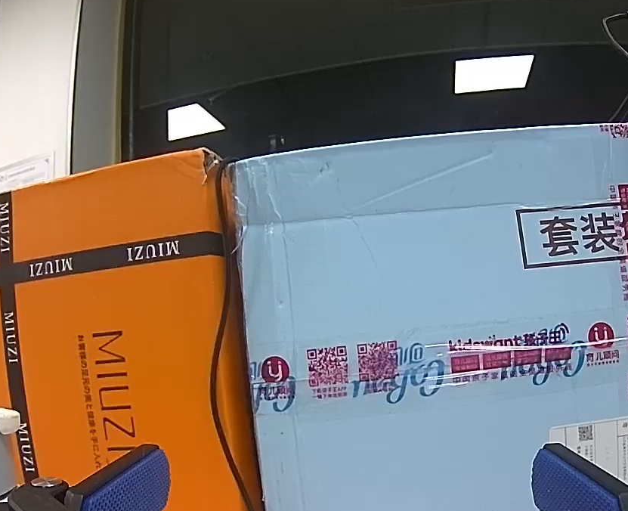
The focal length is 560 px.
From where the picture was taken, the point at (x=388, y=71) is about 340 centimeters away.
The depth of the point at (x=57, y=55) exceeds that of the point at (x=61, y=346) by 163 centimeters.
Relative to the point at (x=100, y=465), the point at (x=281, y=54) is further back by 293 centimeters.
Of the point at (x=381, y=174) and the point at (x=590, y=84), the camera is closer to the point at (x=381, y=174).
